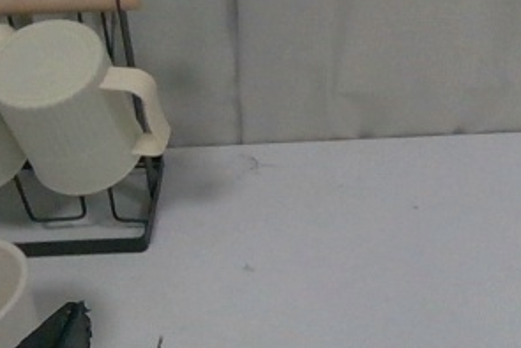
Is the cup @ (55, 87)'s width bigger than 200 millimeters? no
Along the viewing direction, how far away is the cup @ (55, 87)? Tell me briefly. The distance from the camera to the cup @ (55, 87) is 41.9 centimeters.
